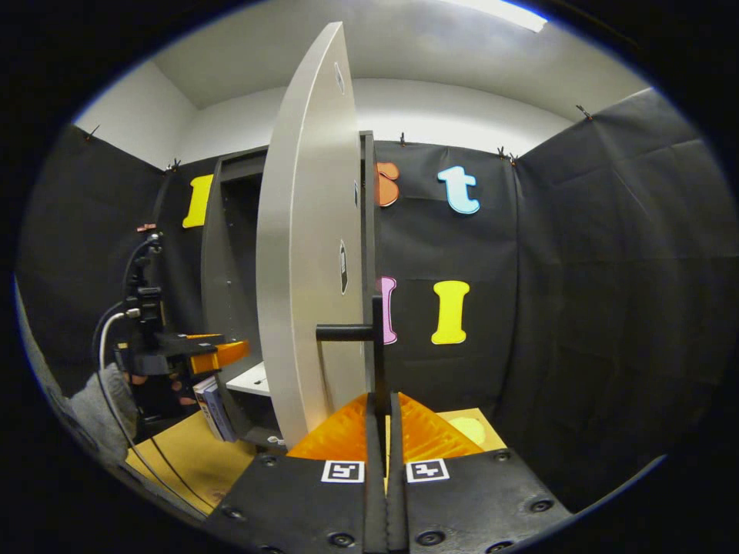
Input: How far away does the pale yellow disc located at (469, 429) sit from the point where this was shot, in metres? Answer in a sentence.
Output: The distance between the lens and the pale yellow disc located at (469, 429) is 0.487 metres.
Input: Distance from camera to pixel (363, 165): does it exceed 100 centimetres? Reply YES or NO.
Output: NO.
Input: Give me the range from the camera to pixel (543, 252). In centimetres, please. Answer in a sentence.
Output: The z-distance from the camera to pixel (543, 252) is 78.0 centimetres.
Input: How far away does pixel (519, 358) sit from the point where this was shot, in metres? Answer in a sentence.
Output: The range from the camera to pixel (519, 358) is 0.834 metres.
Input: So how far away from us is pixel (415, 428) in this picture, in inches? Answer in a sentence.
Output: The camera sees pixel (415, 428) at a depth of 3.5 inches.
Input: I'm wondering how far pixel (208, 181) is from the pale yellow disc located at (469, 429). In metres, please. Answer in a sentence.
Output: The distance of the pale yellow disc located at (469, 429) from pixel (208, 181) is about 1.478 metres.
